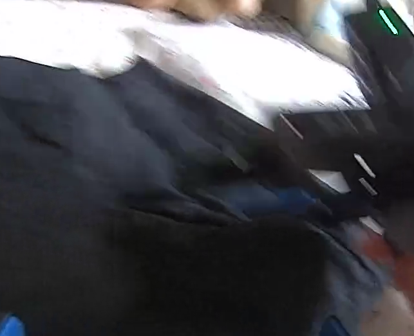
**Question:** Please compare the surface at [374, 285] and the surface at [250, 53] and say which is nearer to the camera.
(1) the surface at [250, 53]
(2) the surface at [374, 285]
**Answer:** 2

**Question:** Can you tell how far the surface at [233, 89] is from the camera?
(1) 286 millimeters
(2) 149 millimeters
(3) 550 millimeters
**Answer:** 3

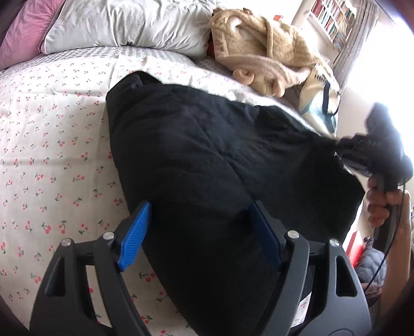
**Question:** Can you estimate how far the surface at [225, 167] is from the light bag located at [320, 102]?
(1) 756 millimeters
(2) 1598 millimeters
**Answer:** 1

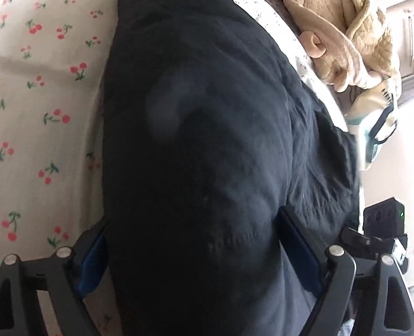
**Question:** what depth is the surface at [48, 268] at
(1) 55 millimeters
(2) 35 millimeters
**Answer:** 1

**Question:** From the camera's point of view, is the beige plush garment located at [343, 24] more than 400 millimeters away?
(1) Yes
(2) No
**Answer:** 1

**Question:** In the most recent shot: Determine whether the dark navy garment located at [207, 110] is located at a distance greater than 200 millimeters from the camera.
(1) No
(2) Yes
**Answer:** 1

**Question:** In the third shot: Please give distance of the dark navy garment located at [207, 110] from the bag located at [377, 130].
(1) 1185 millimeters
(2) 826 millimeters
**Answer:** 2

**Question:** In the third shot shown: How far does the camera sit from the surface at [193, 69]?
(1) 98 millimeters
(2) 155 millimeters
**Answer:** 1

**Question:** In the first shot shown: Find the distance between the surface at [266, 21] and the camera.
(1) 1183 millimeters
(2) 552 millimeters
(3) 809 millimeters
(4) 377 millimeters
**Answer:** 3

